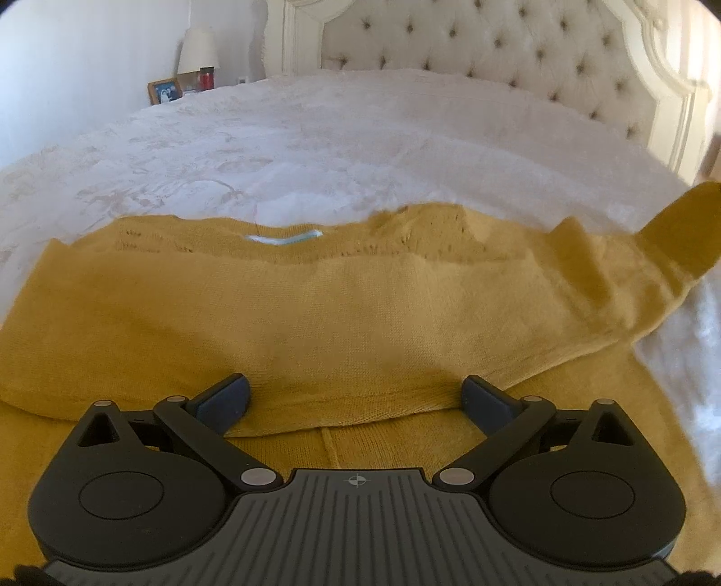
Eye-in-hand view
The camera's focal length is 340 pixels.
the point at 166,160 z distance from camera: 0.309 metres
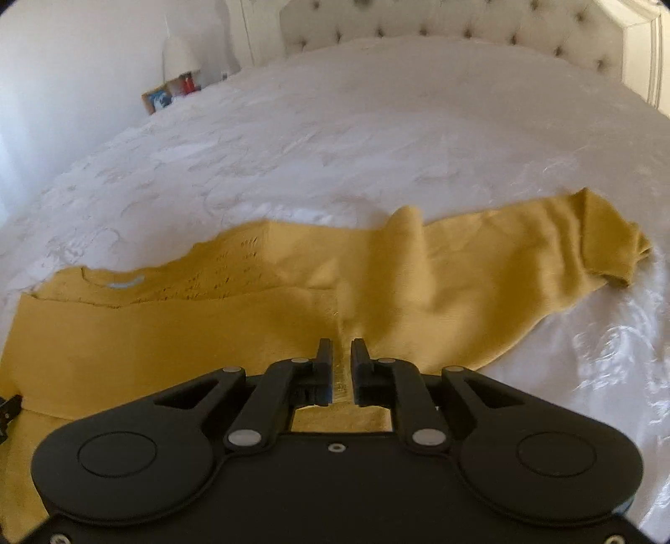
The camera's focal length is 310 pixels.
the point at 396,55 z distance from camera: 0.642 metres
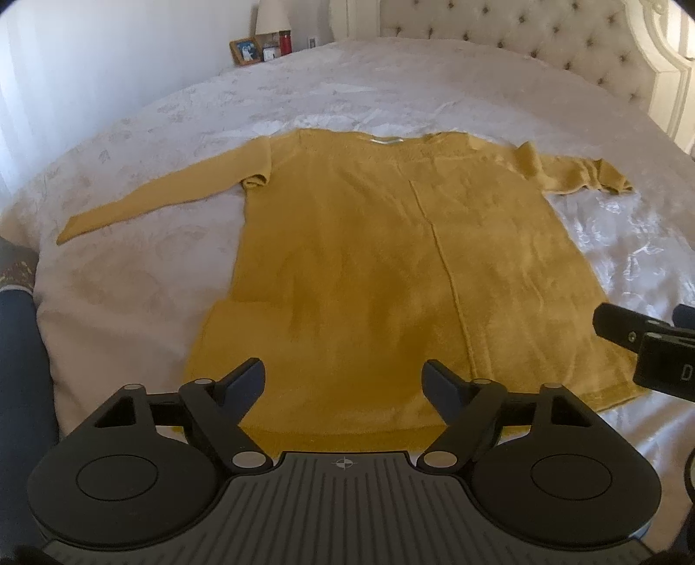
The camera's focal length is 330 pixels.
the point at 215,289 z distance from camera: 0.264 metres
